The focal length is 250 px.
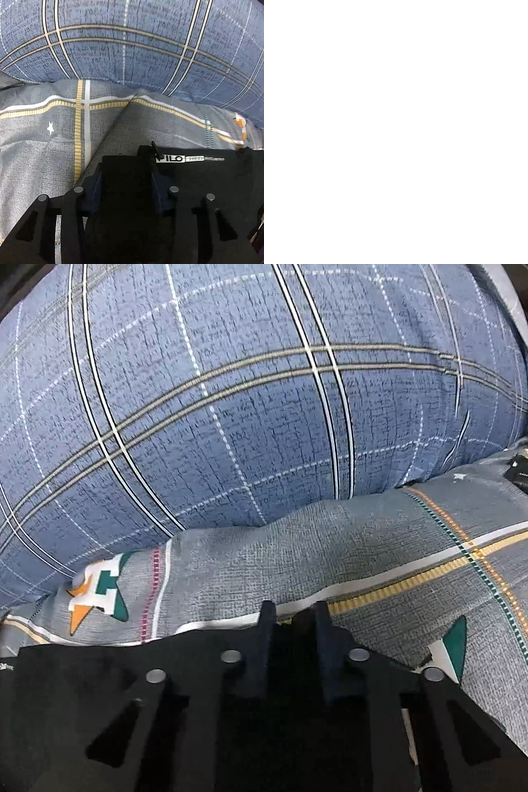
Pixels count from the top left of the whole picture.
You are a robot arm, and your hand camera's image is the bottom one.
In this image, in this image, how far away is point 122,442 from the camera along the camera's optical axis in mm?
157

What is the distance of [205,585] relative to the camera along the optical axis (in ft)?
0.490

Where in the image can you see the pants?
(63, 691)

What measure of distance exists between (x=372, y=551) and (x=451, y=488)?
124mm

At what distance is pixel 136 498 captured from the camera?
183 mm

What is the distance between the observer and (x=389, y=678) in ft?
0.194

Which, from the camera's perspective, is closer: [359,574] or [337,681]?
[337,681]

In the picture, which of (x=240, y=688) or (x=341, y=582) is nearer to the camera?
(x=240, y=688)

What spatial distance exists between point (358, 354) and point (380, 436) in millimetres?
71

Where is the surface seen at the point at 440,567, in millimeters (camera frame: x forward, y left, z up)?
(118, -102, -22)

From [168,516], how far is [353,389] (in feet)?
0.568

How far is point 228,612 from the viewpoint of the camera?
0.435 feet

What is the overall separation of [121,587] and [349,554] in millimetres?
178

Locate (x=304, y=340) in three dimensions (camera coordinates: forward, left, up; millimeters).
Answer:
(135, -23, 130)

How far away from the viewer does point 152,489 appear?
0.181 meters

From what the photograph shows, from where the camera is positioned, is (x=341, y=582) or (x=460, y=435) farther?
(x=460, y=435)

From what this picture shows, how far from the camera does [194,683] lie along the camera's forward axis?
0.064 meters

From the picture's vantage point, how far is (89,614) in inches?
6.42
